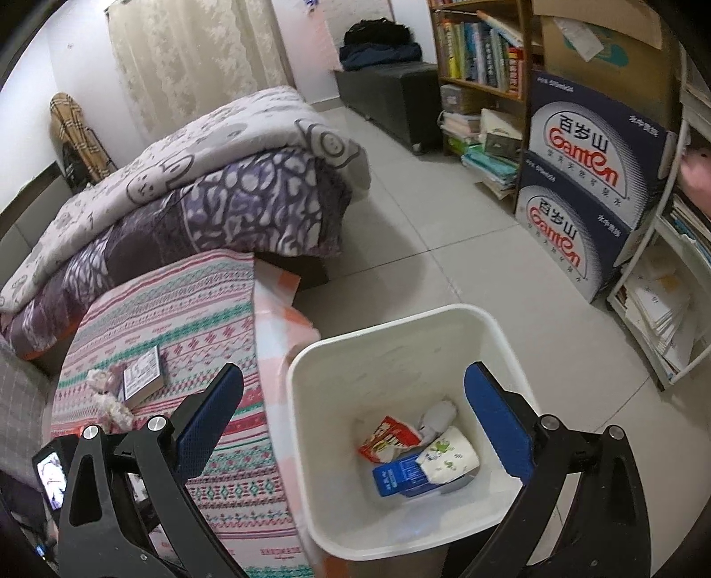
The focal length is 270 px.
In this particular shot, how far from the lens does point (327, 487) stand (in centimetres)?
23.7

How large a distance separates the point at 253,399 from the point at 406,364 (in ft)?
0.615

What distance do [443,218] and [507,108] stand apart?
486mm

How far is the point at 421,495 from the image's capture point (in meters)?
0.341

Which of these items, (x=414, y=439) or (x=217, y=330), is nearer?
(x=217, y=330)

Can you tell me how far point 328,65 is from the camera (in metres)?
1.716

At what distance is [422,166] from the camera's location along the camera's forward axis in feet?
3.331

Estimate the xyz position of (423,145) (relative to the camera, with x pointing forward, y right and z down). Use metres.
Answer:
(1.041, 0.291, -0.625)

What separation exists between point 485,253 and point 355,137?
1.092 m

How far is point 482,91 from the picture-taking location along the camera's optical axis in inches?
27.65

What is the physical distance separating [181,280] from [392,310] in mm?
444

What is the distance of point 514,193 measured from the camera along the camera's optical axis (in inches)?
27.35

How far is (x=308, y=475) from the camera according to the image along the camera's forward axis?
0.201 metres

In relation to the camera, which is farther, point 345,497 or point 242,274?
point 242,274

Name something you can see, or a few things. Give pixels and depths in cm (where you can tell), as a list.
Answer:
- red wrapper (387, 438): 39.1 cm
- blue carton (400, 478): 34.8 cm
- bookshelf (480, 49)
- white bin (400, 338): 29.2 cm
- printed paper packet (449, 456): 33.6 cm

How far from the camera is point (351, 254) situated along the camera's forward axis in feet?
2.485

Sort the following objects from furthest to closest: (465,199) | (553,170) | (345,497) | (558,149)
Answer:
(465,199) > (553,170) > (558,149) > (345,497)

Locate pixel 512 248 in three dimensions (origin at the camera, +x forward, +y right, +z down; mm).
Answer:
(659, 428, -115)
